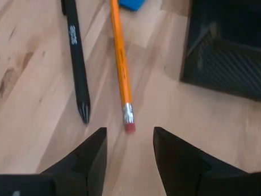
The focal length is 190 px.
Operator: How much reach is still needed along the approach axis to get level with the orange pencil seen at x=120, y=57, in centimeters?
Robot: ~5.9 cm
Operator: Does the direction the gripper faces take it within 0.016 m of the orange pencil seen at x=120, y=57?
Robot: No
